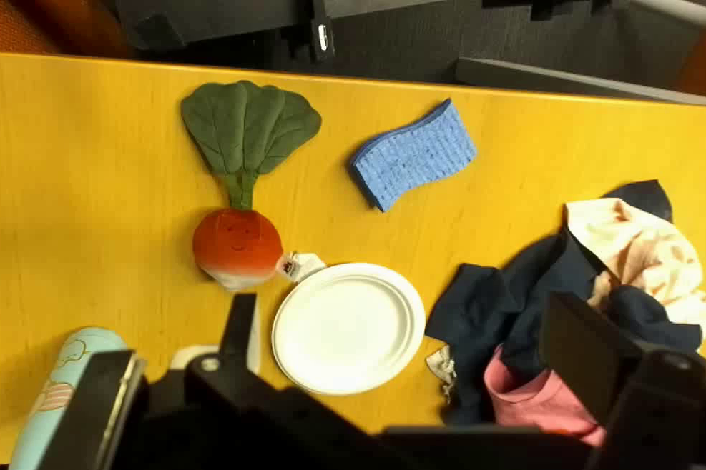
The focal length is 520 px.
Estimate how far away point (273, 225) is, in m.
0.534
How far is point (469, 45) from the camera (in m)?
1.242
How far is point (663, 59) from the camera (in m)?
1.331
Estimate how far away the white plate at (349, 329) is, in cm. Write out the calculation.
Real size ≈ 17.7 cm
Opposite edges: (273, 318), (423, 336)
Size in pixels = √((423 - 273)² + (336 - 318)²) = 151 px
Depth = focal length × real size / size in pixels = 520 × 17.7 / 151 = 61.0 cm
